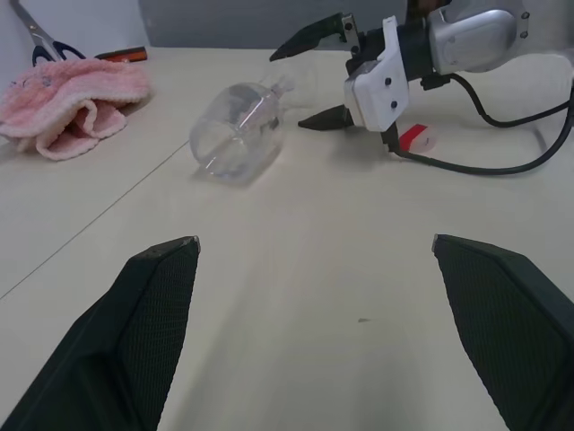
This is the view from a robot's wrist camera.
- nearer the camera? the point at (248, 85) or the point at (143, 269)
- the point at (143, 269)
- Tell me how far into the scene the point at (56, 77) sits, measured from the camera. In centimeters, please.
- 42.3 cm
- What's the depth to the point at (323, 172), in centimeters?
- 31.2 cm
- Report the depth value at the point at (318, 399). In centimeters, please.
- 16.4 cm
- Guess how far the point at (543, 297) is from the lens. In centimeters, please.
- 6.4 cm
- The point at (352, 415) — depth, in centimeters?
- 15.7 cm
